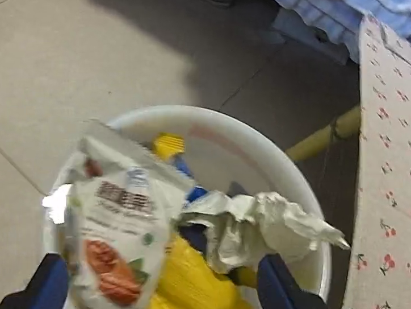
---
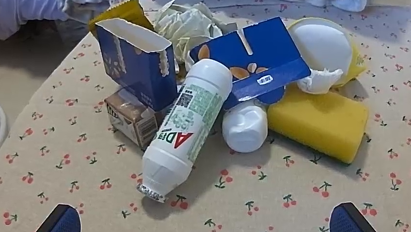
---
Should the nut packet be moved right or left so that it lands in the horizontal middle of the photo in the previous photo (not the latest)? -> right
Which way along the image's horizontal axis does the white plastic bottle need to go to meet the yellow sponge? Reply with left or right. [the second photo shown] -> right
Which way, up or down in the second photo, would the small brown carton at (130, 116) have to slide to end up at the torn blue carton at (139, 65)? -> up
